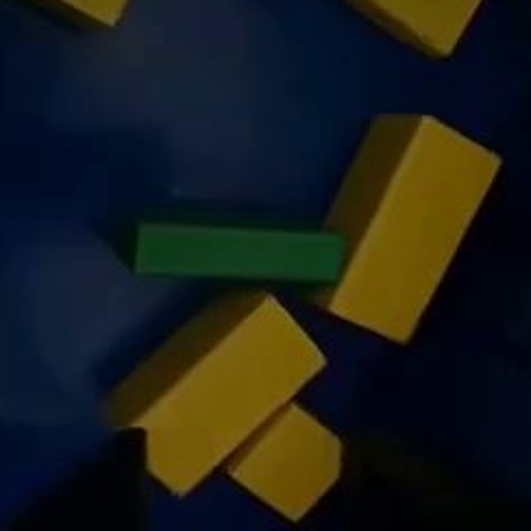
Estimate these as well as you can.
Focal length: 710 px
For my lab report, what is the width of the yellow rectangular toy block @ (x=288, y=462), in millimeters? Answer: 28 mm
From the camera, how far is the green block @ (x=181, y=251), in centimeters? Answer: 18.2 cm
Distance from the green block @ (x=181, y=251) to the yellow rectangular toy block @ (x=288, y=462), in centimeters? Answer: 7.2 cm
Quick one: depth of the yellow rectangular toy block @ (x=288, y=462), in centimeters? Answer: 20.9 cm
